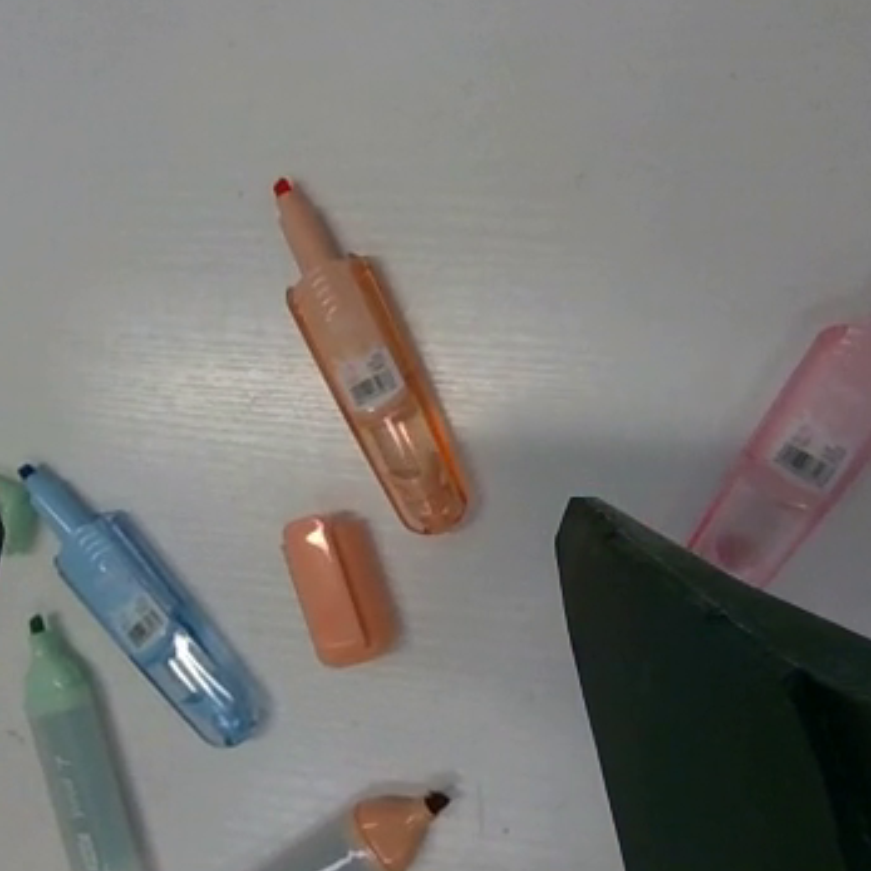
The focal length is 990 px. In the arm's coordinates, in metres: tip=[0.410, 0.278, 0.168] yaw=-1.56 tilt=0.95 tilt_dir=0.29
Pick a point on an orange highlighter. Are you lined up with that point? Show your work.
Orange highlighter: pixel (365, 352)
Spot straight below the gripper: (475, 475)
Error right in the picture ≈ -0.029 m
Error up in the picture ≈ 0.035 m
Picture right, in the arm's axes = (cos(yaw), sin(yaw)) = (cos(-1.56), sin(-1.56)) = (0.011, -1.000)
Picture up, in the arm's axes = (-sin(yaw), cos(yaw)) = (1.000, 0.011)
Move = error right · picture right + error up · picture up = -0.029 · (0.011, -1.000) + 0.035 · (1.000, 0.011) = (0.035, 0.029) m
Target = tip + move = (0.410, 0.278) + (0.035, 0.029) = (0.445, 0.307) m
Distance to move = √(0.035² + 0.029²) = 0.045 m
Lined up (within 0.02 m)? 0.045 ≥ 0.02, so no
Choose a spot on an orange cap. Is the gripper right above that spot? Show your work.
Orange cap: pixel (330, 553)
Spot straight below the gripper: (475, 475)
Error right in the picture ≈ -0.038 m
Error up in the picture ≈ -0.023 m
Picture right, in the arm's axes = (cos(yaw), sin(yaw)) = (cos(-1.56), sin(-1.56)) = (0.011, -1.000)
Picture up, in the arm's axes = (-sin(yaw), cos(yaw)) = (1.000, 0.011)
Move = error right · picture right + error up · picture up = -0.038 · (0.011, -1.000) + (-0.023) · (1.000, 0.011) = (-0.023, 0.038) m
Target = tip + move = (0.410, 0.278) + (-0.023, 0.038) = (0.387, 0.316) m
Distance to move = √((-0.023)² + 0.038²) = 0.044 m
Lined up (within 0.02 m)? 0.044 ≥ 0.02, so no
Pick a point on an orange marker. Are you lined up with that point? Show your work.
Orange marker: pixel (352, 854)
Spot straight below the gripper: (475, 475)
Error right in the picture ≈ -0.038 m
Error up in the picture ≈ -0.116 m
Picture right, in the arm's axes = (cos(yaw), sin(yaw)) = (cos(-1.56), sin(-1.56)) = (0.011, -1.000)
Picture up, in the arm's axes = (-sin(yaw), cos(yaw)) = (1.000, 0.011)
Move = error right · picture right + error up · picture up = -0.038 · (0.011, -1.000) + (-0.116) · (1.000, 0.011) = (-0.116, 0.037) m
Target = tip + move = (0.410, 0.278) + (-0.116, 0.037) = (0.294, 0.315) m
Distance to move = √((-0.116)² + 0.037²) = 0.122 m
Lined up (within 0.02 m)? 0.122 ≥ 0.02, so no
